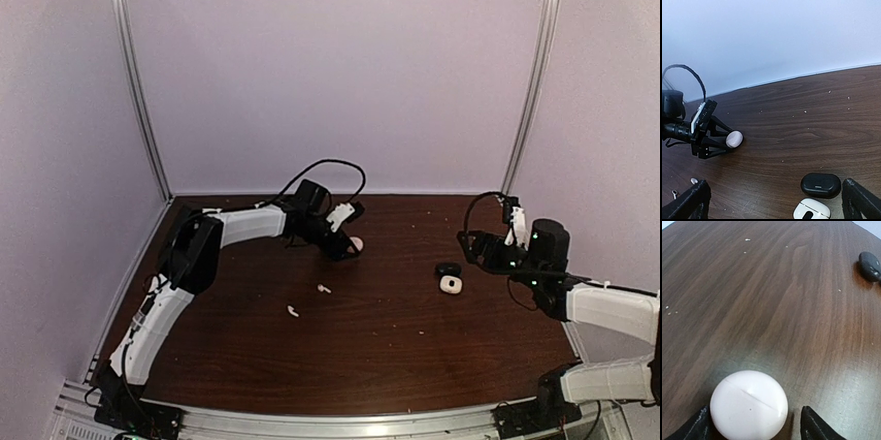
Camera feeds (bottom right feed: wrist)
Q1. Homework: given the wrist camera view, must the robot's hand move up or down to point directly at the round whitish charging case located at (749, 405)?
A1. up

